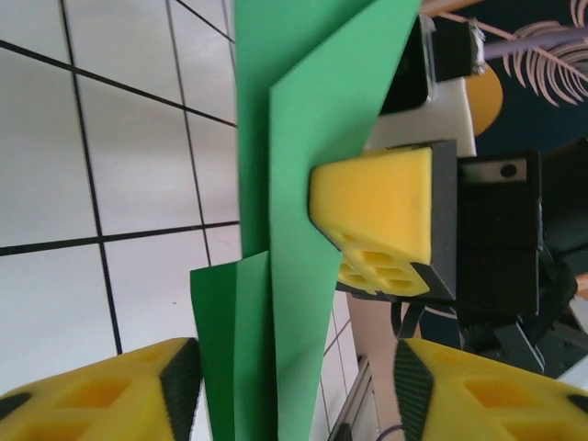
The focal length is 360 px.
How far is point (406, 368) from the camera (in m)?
0.09
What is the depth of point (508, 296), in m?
0.14
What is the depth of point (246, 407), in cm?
8.7
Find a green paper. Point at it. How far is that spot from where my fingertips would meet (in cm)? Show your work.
Where the fingertips would meet: pixel (297, 355), depth: about 9.4 cm
Green paper: pixel (231, 296), depth: about 8.1 cm
Ahead = object depth - fingertip depth = 8.1 - 9.4 = -1.3 cm
Right of the fingertips: about -1.5 cm
Down from the fingertips: about -1.8 cm
Distance = sqrt(ahead^2 + right^2 + down^2) = sqrt((-1.3)^2 + (-1.5)^2 + (-1.8)^2) = 2.7 cm
